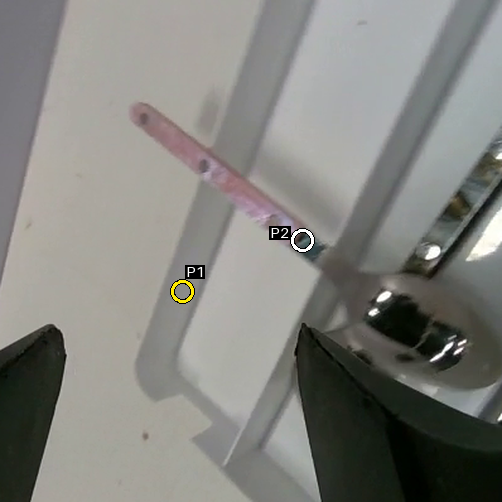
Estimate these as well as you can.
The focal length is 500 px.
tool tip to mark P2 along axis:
7.8 cm
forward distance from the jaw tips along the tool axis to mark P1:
10.0 cm
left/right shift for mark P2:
5.2 cm to the right
